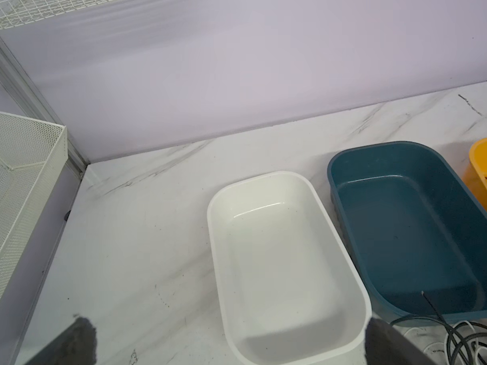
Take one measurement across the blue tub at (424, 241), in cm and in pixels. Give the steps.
Physical size: about 17.5 cm
Edges: (354, 263), (482, 208)
Size in the image = sqrt((482 - 354)^2 + (263 - 208)^2) = 139 px
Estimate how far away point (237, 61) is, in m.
0.537
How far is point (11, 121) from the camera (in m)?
0.389
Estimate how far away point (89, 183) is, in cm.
60.0
